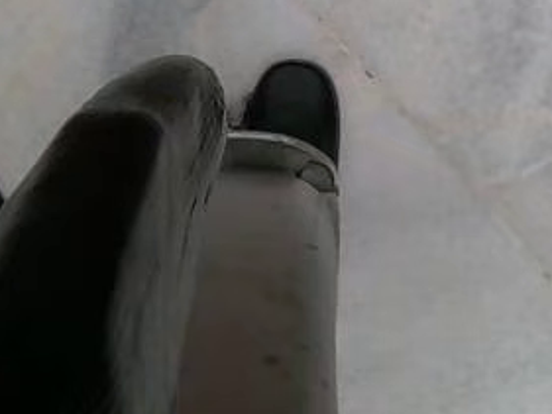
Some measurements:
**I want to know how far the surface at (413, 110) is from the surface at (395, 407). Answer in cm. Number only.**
25

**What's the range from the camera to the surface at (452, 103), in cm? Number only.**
60

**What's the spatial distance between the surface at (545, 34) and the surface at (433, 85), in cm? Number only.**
9

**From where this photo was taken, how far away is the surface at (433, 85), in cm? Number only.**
60

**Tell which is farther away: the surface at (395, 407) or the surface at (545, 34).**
surface at (395, 407)

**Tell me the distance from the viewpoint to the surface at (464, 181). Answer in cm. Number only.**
62

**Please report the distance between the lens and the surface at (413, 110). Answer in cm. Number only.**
61

